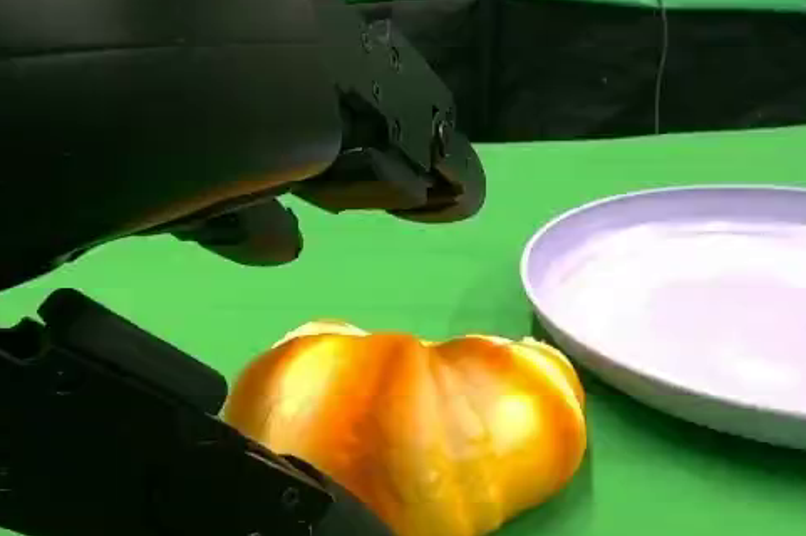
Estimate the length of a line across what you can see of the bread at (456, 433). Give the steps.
Actual size ≈ 9.1 cm
Edges: (308, 323), (545, 499)
Apparent size = sqrt((545 - 308)^2 + (499 - 323)^2) = 295 px
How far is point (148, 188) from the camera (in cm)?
6.7
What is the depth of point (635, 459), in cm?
19.5
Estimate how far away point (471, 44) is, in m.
0.904
